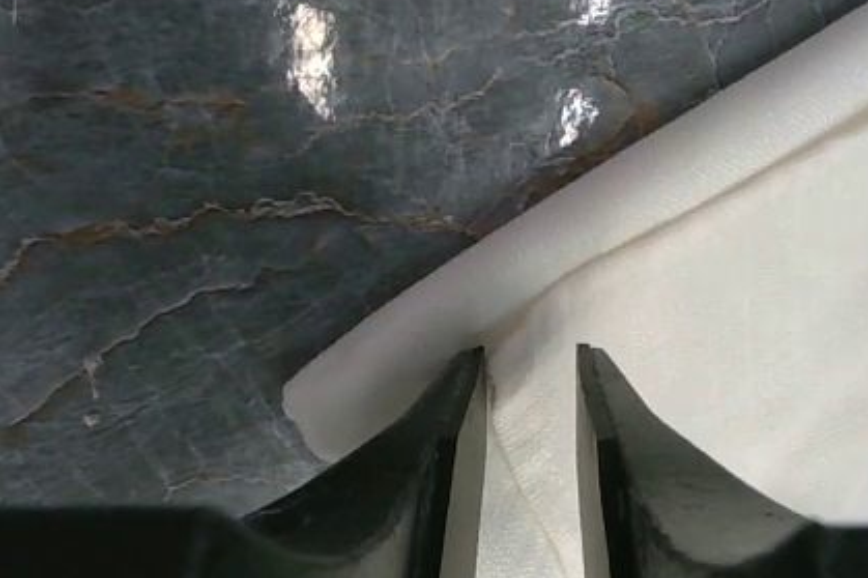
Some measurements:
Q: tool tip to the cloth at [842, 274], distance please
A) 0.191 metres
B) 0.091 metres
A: B
